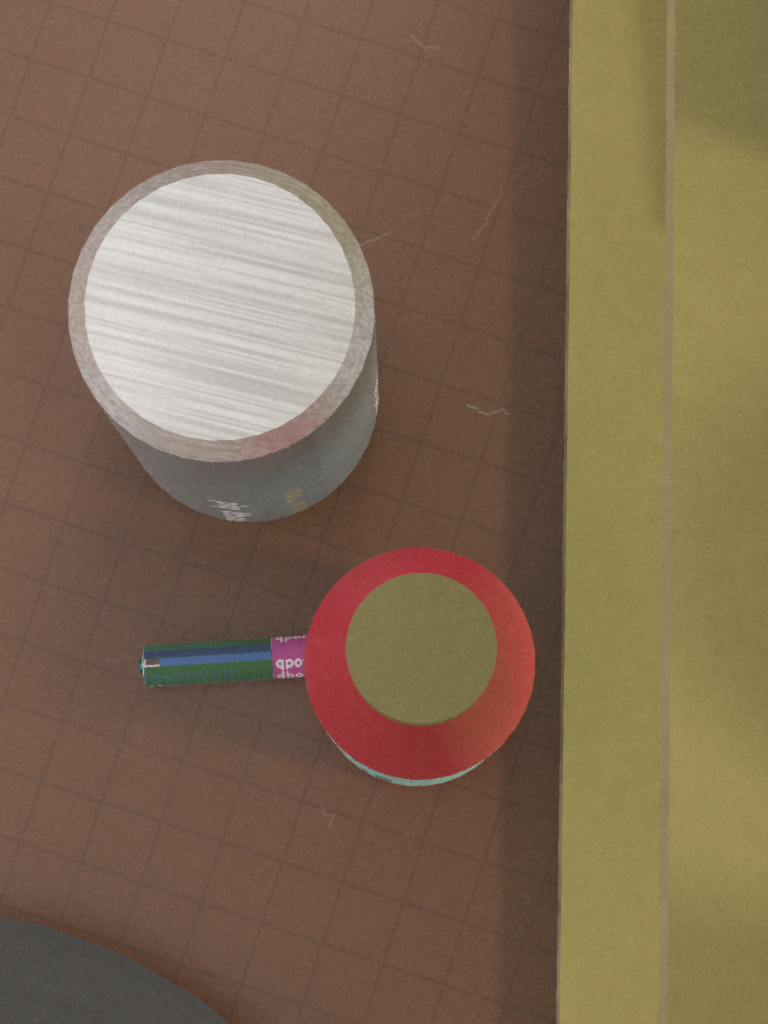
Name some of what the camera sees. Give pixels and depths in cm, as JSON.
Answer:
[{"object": "battery", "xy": [223, 661], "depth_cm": 67.7}, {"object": "bottle", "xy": [419, 665], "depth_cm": 53.2}]

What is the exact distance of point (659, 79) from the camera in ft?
2.265

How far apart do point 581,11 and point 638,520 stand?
133 millimetres

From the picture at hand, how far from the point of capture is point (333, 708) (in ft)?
1.864

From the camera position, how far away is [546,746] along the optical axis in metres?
0.684

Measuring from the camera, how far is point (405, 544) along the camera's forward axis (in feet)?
2.266

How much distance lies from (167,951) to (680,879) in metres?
0.298

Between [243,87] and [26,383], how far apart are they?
9.6 centimetres

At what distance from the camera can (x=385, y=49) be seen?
706 mm

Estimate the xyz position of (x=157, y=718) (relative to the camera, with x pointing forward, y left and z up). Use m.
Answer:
(0.686, 0.058, -0.053)

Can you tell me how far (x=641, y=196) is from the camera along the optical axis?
2.254 ft

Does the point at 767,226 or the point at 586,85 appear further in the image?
the point at 586,85

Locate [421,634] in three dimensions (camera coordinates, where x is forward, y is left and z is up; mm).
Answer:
(533, -7, -24)

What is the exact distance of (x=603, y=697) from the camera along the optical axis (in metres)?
0.672

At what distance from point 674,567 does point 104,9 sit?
35.0 centimetres

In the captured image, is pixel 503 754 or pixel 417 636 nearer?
pixel 417 636

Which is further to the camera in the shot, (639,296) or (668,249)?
(639,296)

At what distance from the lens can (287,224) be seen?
1.890ft
